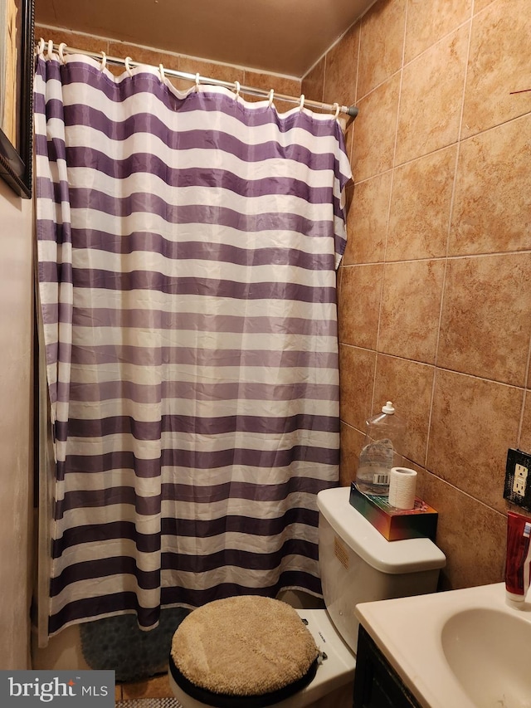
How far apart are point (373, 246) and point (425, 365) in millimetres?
483

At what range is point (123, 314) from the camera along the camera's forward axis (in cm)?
146

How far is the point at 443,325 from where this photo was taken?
117cm

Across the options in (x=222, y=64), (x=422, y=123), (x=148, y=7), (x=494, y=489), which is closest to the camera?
(x=494, y=489)

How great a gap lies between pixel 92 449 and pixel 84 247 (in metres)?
0.67

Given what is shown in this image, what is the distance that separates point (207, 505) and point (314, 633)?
1.80 feet

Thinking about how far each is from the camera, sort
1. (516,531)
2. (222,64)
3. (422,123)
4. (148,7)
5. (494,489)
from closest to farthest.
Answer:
(516,531)
(494,489)
(422,123)
(148,7)
(222,64)

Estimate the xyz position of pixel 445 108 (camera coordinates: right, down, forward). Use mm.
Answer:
(490, -667, 1163)

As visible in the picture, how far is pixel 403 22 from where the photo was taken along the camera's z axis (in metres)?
1.32

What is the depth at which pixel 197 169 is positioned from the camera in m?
1.47

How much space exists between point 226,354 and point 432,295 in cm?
73

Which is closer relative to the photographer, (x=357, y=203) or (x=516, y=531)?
(x=516, y=531)

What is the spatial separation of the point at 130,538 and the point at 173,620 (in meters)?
0.38

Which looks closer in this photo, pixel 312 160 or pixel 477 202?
pixel 477 202

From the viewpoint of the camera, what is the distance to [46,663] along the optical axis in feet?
4.90

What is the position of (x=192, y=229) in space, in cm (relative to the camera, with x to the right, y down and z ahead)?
(-25, -43, 149)

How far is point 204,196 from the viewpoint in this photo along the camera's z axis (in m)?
1.48

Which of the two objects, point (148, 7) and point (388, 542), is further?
point (148, 7)

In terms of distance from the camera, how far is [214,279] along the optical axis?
1.52 meters

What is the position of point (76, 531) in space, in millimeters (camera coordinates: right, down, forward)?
(-651, 613, 1478)

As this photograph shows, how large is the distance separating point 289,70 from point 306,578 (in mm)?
2162

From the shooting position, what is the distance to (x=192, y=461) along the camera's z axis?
5.11 ft

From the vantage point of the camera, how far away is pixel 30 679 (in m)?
0.99
